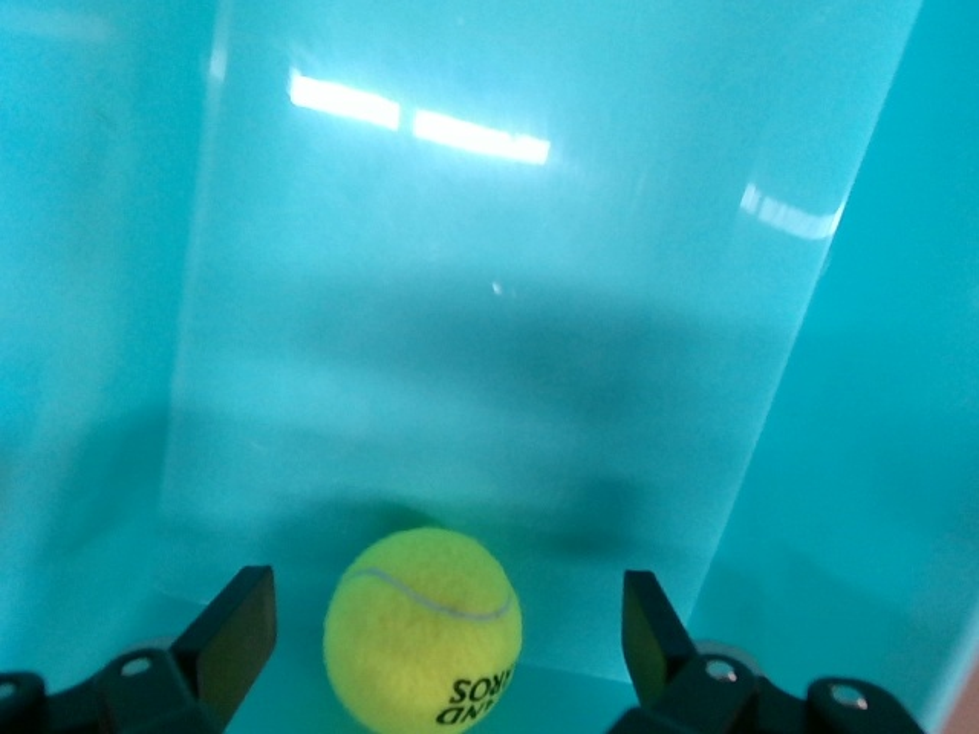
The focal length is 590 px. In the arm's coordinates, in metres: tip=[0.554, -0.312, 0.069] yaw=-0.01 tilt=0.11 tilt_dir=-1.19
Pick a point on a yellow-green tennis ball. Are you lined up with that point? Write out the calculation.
Yellow-green tennis ball: at (426, 627)
Going straight down, the gripper lands at: (456, 485)
Offset right in the picture ≈ -0.010 m
Offset up in the picture ≈ -0.025 m
Picture right, in the arm's axes = (cos(yaw), sin(yaw)) = (cos(-0.01), sin(-0.01)) = (1.000, -0.010)
Picture up, in the arm's axes = (-sin(yaw), cos(yaw)) = (0.010, 1.000)
Move = offset right × picture right + offset up × picture up = -0.010 × (1.000, -0.010) + (-0.025) × (0.010, 1.000) = (-0.010, -0.025) m
Target = tip + move = (0.554, -0.312) + (-0.010, -0.025) = (0.544, -0.337) m
Length of the move = √((-0.010)² + (-0.025)²) = 0.027 m
Lined up (within 0.02 m)? 0.027 ≥ 0.02, so no
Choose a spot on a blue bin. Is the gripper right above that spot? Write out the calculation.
Blue bin: at (857, 383)
Going straight down, the gripper lands at: (456, 485)
Offset right in the picture ≈ 0.133 m
Offset up in the picture ≈ 0.045 m
Picture right, in the arm's axes = (cos(yaw), sin(yaw)) = (cos(-0.01), sin(-0.01)) = (1.000, -0.010)
Picture up, in the arm's axes = (-sin(yaw), cos(yaw)) = (0.010, 1.000)
Move = offset right × picture right + offset up × picture up = 0.133 × (1.000, -0.010) + 0.045 × (0.010, 1.000) = (0.133, 0.044) m
Target = tip + move = (0.554, -0.312) + (0.133, 0.044) = (0.687, -0.268) m
Length of the move = √(0.133² + 0.044²) = 0.140 m
Lined up (within 0.02 m)? 0.140 ≥ 0.02, so no
